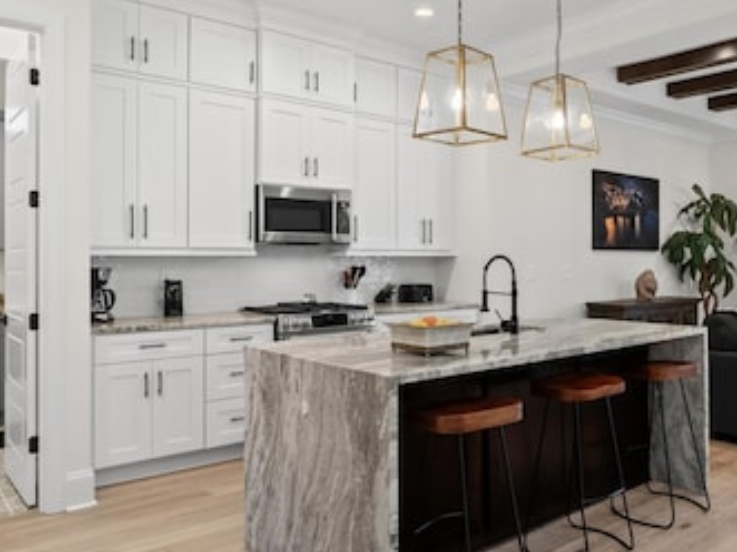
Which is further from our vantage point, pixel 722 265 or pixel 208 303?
pixel 722 265

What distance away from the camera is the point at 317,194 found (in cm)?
513

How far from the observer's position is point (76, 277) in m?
3.87

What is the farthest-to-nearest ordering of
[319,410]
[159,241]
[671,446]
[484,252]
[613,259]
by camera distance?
[613,259], [484,252], [159,241], [671,446], [319,410]

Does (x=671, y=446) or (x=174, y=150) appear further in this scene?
(x=174, y=150)

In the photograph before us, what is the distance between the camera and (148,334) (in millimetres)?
4249

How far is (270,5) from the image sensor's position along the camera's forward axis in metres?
4.82

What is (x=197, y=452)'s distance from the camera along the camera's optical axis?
4581mm

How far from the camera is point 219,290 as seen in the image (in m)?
5.18

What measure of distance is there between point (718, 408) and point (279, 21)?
3.96 metres

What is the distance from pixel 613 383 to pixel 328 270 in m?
3.02

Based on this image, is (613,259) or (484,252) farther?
(613,259)

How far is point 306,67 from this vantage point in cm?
508

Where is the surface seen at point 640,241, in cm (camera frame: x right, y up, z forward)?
(287, 36, 718)

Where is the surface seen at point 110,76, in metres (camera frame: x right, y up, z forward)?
(-1.47, 1.16, 4.39)

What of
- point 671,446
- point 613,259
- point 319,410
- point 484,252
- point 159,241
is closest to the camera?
point 319,410

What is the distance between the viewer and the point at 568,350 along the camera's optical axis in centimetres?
284

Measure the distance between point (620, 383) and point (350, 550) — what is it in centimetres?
131

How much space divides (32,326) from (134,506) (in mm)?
1046

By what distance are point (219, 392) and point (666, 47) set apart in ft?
12.2

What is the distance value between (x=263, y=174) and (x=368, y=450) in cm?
287

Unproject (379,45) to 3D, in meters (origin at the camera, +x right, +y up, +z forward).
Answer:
(0.11, 1.77, 5.49)

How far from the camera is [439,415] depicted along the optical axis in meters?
2.53
